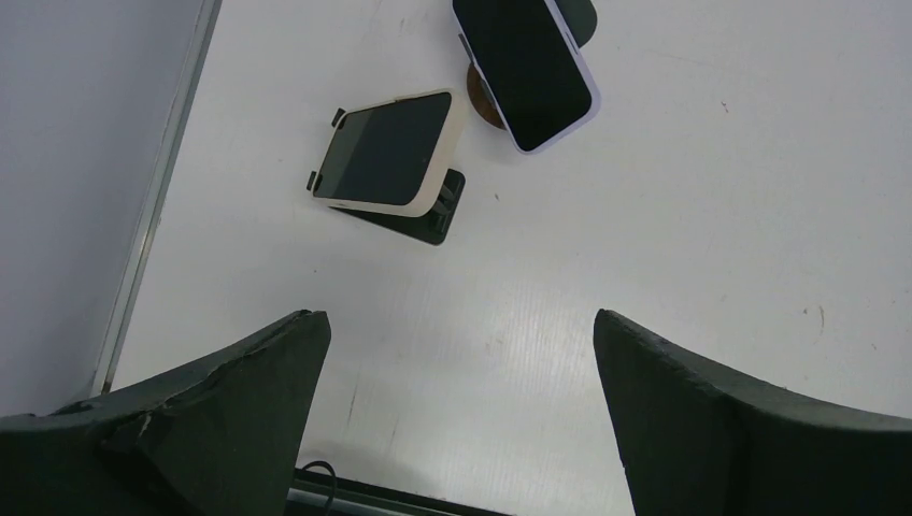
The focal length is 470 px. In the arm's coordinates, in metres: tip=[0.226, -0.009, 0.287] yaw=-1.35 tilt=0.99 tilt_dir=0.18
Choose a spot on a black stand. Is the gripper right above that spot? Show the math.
Black stand: pixel (426, 228)
Where the gripper would land: (447, 316)
Error right in the image ~ -0.019 m
Error up in the image ~ 0.077 m
Image right, in the arm's axes = (cos(yaw), sin(yaw)) = (cos(-1.35), sin(-1.35)) = (0.219, -0.976)
Image up, in the arm's axes = (-sin(yaw), cos(yaw)) = (0.976, 0.219)
Move = error right * image right + error up * image up = -0.019 * (0.219, -0.976) + 0.077 * (0.976, 0.219) = (0.071, 0.035) m
Target = tip + move = (0.226, -0.009) + (0.071, 0.035) = (0.297, 0.026) m
Distance to move = sqrt(0.071**2 + 0.035**2) = 0.079 m
Lined up (within 0.02 m)? 0.079 >= 0.02, so no
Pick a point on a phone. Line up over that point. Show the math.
Phone: pixel (517, 38)
Where the gripper would land: (447, 316)
Error right in the image ~ 0.051 m
Error up in the image ~ 0.207 m
Image right, in the arm's axes = (cos(yaw), sin(yaw)) = (cos(-1.35), sin(-1.35)) = (0.219, -0.976)
Image up, in the arm's axes = (-sin(yaw), cos(yaw)) = (0.976, 0.219)
Move = error right * image right + error up * image up = 0.051 * (0.219, -0.976) + 0.207 * (0.976, 0.219) = (0.213, -0.004) m
Target = tip + move = (0.226, -0.009) + (0.213, -0.004) = (0.439, -0.013) m
Distance to move = sqrt(0.213**2 + (-0.004)**2) = 0.213 m
Lined up already (within 0.02 m)? 0.213 >= 0.02, so no
